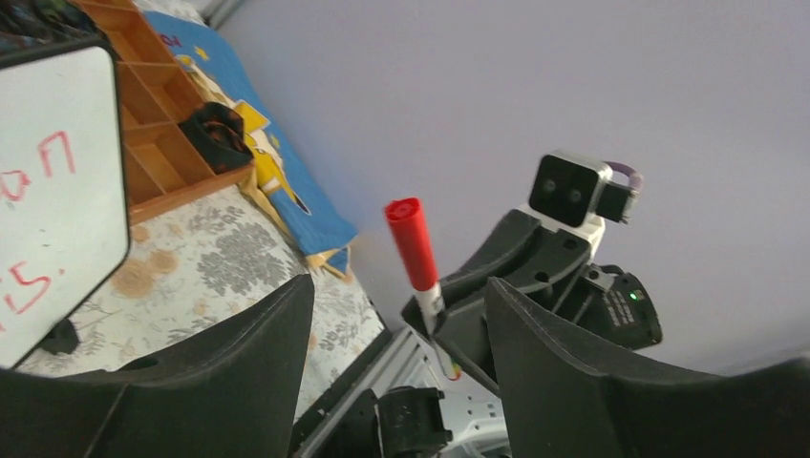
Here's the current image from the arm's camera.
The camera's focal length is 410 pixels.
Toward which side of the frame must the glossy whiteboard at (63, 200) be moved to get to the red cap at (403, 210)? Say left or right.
right
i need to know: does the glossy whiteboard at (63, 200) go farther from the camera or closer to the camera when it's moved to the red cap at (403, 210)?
closer
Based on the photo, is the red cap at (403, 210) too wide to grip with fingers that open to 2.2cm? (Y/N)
N
